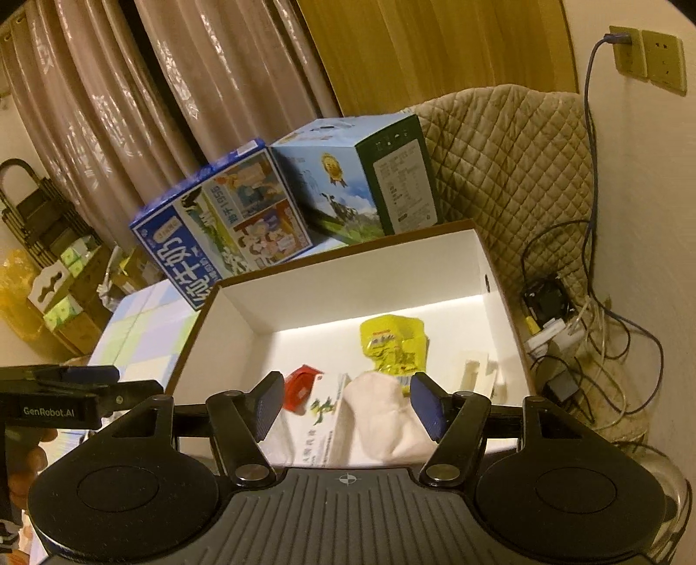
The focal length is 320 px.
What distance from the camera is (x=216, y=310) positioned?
0.41 meters

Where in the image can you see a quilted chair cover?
(500, 165)

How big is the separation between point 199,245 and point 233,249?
6.4 cm

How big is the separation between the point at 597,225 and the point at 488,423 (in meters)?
0.74

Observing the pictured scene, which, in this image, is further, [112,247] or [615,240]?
[112,247]

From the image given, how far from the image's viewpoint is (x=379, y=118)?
44.1 cm

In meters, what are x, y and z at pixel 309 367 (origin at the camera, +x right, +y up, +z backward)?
(-0.046, -0.083, -0.405)

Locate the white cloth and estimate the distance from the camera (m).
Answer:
[387, 417], 0.272 m

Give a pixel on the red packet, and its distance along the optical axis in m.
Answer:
(300,387), 0.379 m

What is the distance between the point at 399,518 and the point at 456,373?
0.962 ft

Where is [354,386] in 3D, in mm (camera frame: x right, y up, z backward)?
(9, -83, -313)

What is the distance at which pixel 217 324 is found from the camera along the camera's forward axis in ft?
1.35

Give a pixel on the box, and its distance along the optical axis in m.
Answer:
(348, 278), 0.399 m

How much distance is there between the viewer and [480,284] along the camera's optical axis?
38.8 cm

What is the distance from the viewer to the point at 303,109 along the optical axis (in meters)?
1.21

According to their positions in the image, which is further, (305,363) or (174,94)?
(174,94)

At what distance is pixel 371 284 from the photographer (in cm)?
40.3

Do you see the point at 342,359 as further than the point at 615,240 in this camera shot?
No

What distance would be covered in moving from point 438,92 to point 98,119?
1.75 metres

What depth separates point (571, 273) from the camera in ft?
2.13

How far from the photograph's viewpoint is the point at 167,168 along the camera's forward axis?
4.507 ft
